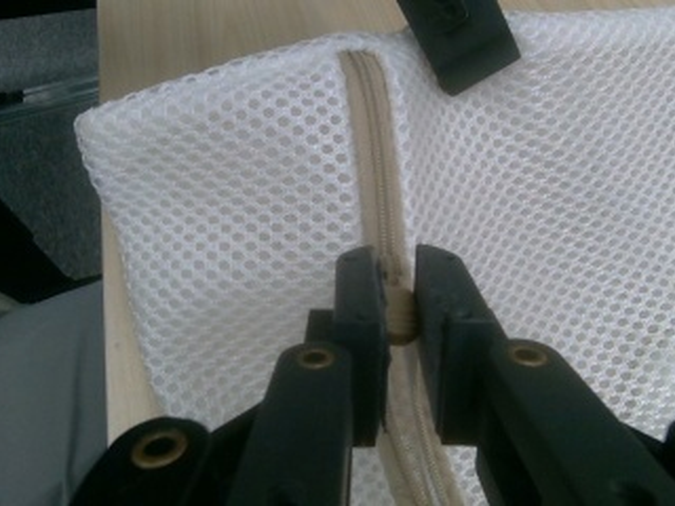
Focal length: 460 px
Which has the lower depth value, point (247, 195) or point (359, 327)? point (359, 327)
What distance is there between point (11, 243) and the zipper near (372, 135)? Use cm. 33.3
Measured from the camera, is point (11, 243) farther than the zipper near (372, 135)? yep
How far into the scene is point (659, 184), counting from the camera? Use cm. 14.1
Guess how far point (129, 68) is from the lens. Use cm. 22.3
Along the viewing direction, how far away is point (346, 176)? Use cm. 10.6
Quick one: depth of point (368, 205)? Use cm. 10.7
